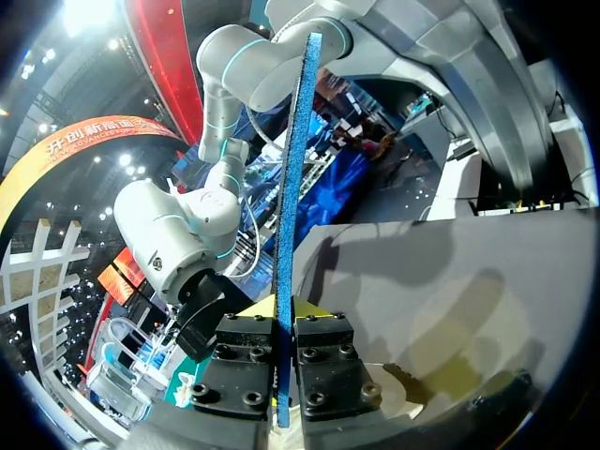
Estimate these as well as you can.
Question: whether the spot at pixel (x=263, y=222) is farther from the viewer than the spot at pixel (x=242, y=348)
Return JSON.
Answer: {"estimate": true}

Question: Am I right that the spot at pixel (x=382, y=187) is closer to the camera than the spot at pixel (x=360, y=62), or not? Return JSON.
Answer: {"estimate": false}

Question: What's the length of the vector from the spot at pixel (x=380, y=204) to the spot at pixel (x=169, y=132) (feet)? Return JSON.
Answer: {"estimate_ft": 17.9}

